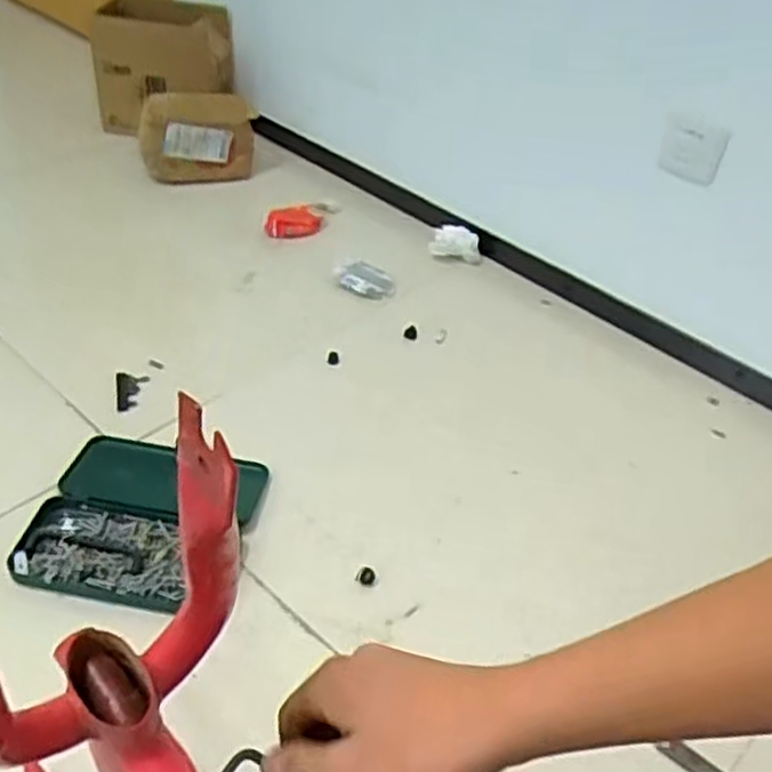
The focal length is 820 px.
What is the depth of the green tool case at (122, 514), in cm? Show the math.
Edge pixels: (9, 571), (268, 470)
Real size ≈ 34.4 cm
Size in the image = √((268 − 9)² + (571 − 470)²) = 278 px
Distance from the camera = focal length × real size / size in the image = 820 × 34.4 / 278 = 101.5 cm
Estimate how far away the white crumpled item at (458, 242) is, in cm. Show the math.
Edge pixels: (428, 244), (479, 244)
Real size ≈ 9.2 cm
Size in the image = 479 − 428 = 51 px
Distance from the camera = focal length × real size / size in the image = 820 × 9.2 / 51 = 147.9 cm
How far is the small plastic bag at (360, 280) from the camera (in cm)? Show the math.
Edge pixels: (338, 268), (392, 294)
Real size ≈ 10.3 cm
Size in the image = √((392 − 338)² + (294 − 268)²) = 60 px
Distance from the camera = focal length × real size / size in the image = 820 × 10.3 / 60 = 140.8 cm
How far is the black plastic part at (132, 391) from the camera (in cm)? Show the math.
Edge pixels: (124, 372), (124, 412)
Real size ≈ 5.8 cm
Size in the image = 412 − 372 = 40 px
Distance from the camera = focal length × real size / size in the image = 820 × 5.8 / 40 = 118.9 cm
